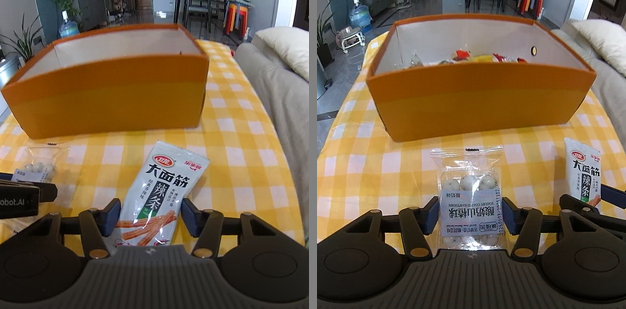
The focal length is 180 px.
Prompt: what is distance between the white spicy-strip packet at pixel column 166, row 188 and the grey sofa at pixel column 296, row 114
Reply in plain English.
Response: From the white spicy-strip packet at pixel column 166, row 188 to the grey sofa at pixel column 296, row 114 it is 0.467 metres.

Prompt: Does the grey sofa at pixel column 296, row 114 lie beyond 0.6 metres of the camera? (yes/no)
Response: no

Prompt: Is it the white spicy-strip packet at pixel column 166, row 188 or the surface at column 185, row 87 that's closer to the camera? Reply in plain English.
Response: Between the white spicy-strip packet at pixel column 166, row 188 and the surface at column 185, row 87, the one more in the foreground is the white spicy-strip packet at pixel column 166, row 188.

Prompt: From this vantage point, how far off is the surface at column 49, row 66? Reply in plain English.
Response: From the viewpoint of this photo, the surface at column 49, row 66 is 0.307 metres away.

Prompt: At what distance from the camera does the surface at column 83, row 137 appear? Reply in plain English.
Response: Along the camera's viewing axis, the surface at column 83, row 137 is 0.256 metres out.

